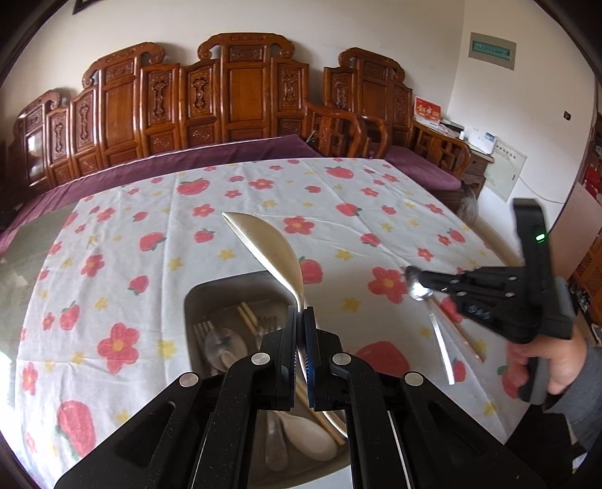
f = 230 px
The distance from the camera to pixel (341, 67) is 102.7 centimetres.
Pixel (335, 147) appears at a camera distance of 91.8 centimetres.
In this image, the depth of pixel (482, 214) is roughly 145.6 centimetres.
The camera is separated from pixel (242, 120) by 104.1 centimetres.
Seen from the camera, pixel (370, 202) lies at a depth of 49.7 centimetres.
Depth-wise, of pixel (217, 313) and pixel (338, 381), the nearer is pixel (338, 381).
